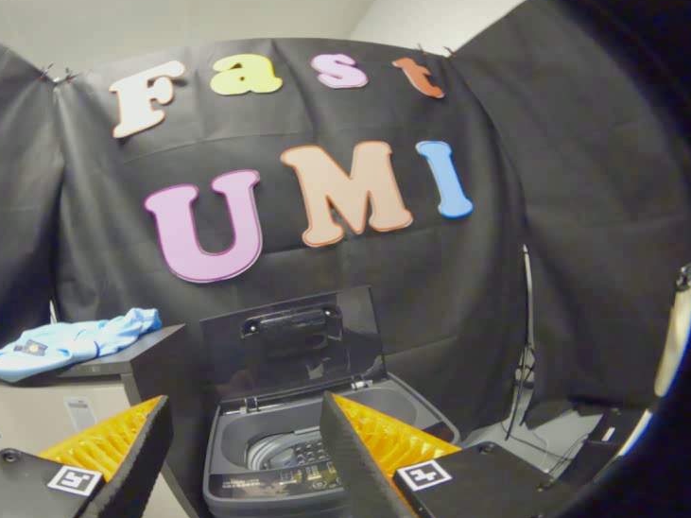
1. Tell me the distance from the viewpoint to the grey top-loading washing machine near column 283, row 492. I need it in m.
approximately 0.285 metres
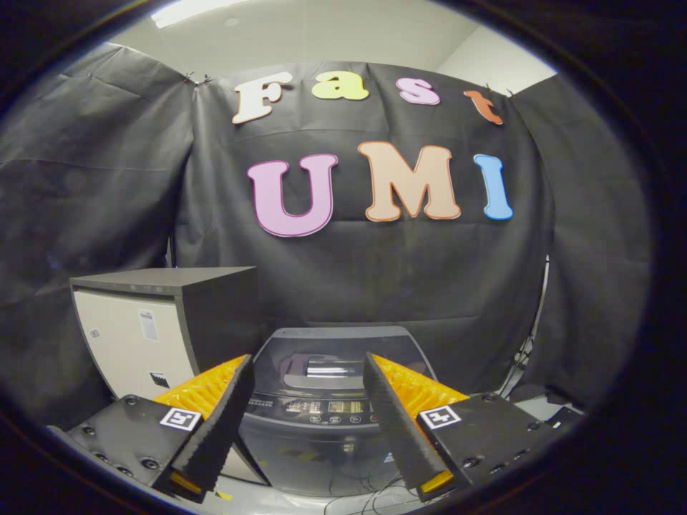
2. Tell me the distance from the viewpoint to the spot at column 461, row 154. I need it in m.
approximately 0.702 metres
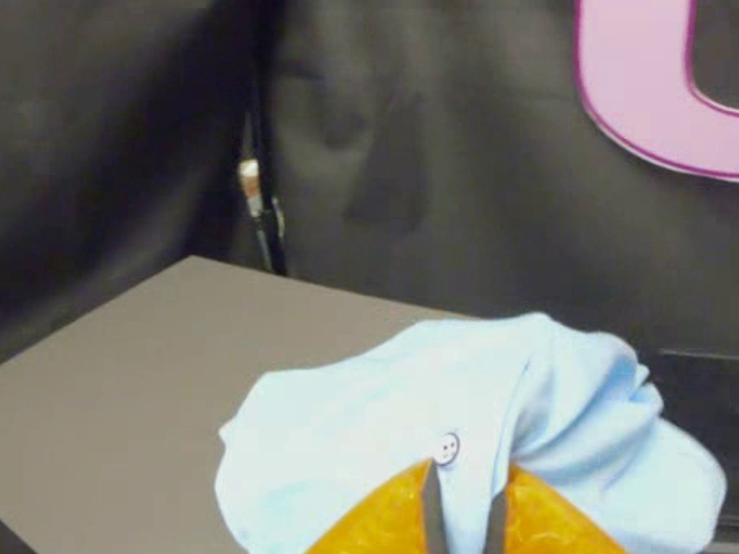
3. Tell me the distance from the viewpoint to the flat grey table near column 108, row 411. I need it in m.
approximately 0.267 metres
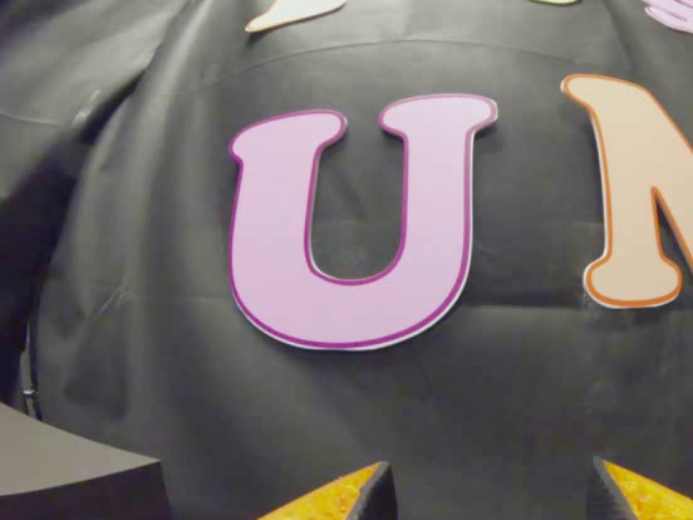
4. Tell me the distance from the viewpoint to the spot at column 617, row 459. I need it in m.
approximately 0.256 metres
